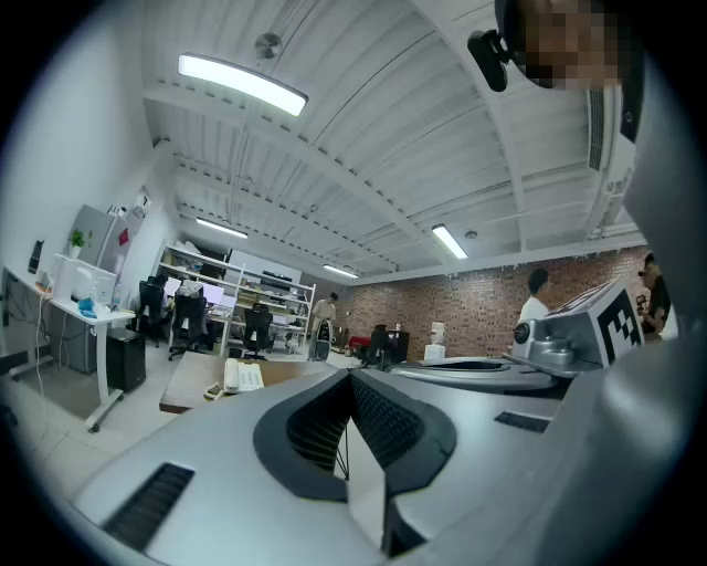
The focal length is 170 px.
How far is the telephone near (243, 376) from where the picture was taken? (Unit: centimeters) The camera is 56.8 cm from the telephone near (243, 376).
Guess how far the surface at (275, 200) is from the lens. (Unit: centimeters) 261.3 cm from the camera.
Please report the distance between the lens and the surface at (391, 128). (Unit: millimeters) About 1276 mm from the camera.
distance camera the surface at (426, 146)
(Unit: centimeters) 137.8 cm.
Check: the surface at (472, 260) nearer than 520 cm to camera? yes
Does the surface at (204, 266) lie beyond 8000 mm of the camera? no
